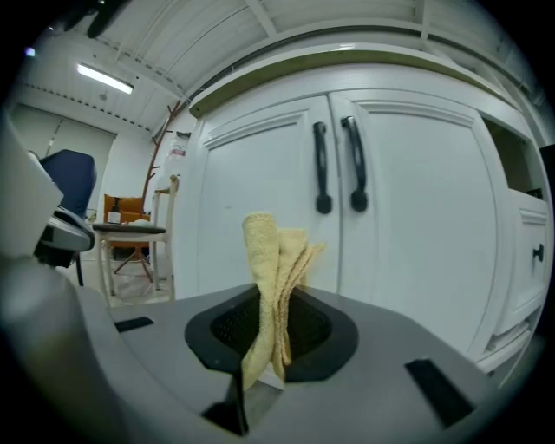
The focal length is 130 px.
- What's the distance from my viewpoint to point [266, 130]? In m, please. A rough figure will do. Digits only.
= 0.19
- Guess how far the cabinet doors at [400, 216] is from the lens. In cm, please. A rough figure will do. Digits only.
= 11
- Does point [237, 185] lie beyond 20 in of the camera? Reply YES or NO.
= NO
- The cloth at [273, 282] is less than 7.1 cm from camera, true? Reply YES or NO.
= NO
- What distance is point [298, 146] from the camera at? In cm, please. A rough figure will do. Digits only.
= 16
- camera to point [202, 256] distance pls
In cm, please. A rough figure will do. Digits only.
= 22
